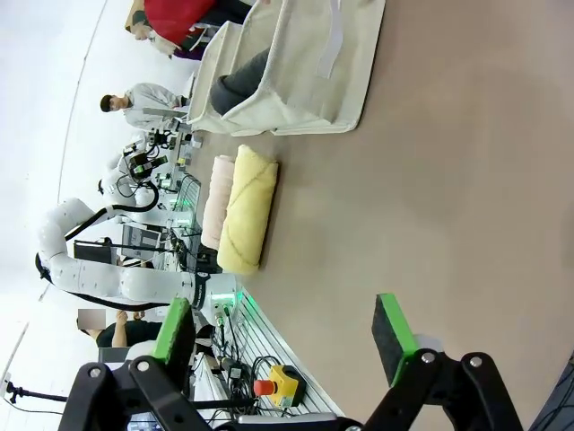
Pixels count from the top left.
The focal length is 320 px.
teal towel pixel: no teal towel in this image
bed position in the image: not in view
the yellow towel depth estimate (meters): 0.56
